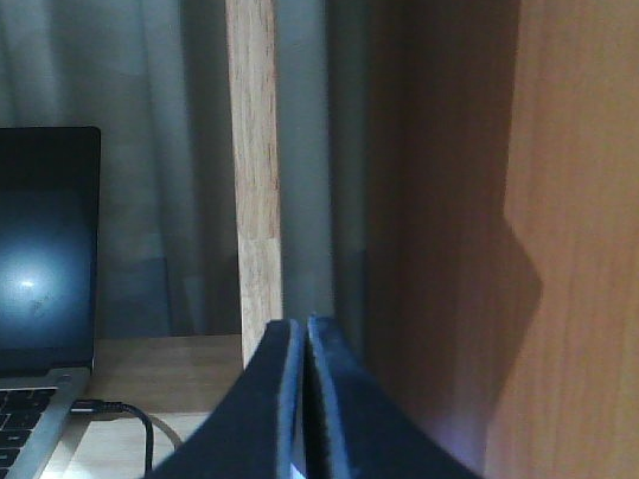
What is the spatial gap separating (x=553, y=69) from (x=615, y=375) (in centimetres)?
16.0

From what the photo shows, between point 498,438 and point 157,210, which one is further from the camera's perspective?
point 157,210

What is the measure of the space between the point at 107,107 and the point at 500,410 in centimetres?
45.9

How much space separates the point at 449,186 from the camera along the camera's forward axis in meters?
0.464

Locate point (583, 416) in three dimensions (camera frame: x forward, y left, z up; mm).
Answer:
(325, -140, -94)

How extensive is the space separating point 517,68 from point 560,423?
0.207 meters

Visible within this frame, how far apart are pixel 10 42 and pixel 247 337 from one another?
1.550 ft

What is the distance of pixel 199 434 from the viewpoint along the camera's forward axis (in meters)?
0.077

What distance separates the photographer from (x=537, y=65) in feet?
1.086

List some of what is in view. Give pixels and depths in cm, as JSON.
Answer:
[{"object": "brown side panel", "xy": [585, 235], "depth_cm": 30.9}]

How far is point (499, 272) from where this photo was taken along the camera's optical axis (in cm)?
39.4

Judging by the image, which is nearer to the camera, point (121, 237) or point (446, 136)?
point (446, 136)

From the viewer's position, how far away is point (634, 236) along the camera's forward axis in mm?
275

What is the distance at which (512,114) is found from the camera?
362mm

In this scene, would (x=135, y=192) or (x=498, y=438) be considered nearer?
(x=498, y=438)

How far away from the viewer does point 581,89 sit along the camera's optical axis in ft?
0.979

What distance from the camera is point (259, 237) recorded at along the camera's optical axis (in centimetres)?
26.7

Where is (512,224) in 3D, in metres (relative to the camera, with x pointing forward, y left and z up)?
(0.372, -0.120, 0.009)
